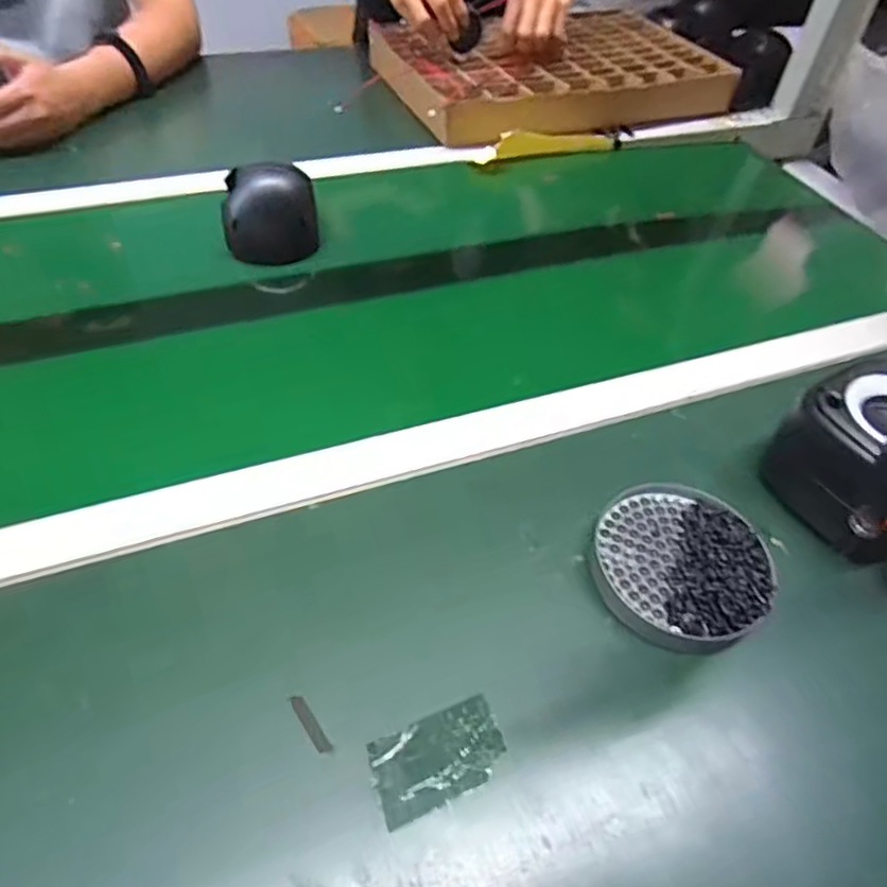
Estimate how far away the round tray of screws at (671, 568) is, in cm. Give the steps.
Endpoints: (589, 568), (775, 568)
True size ≈ 12.4 cm
Size in pixels = 775 - 589 = 186 px
Focal length ≈ 650 px
Distance = focal length * true size / size in pixels = 650 * 12.4 / 186 = 43.3 cm
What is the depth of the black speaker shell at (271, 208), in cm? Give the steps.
Endpoints: (271, 162), (271, 266)
True size ≈ 10.5 cm
Size in pixels = 266 - 162 = 104 px
Distance = focal length * true size / size in pixels = 650 * 10.5 / 104 = 65.6 cm
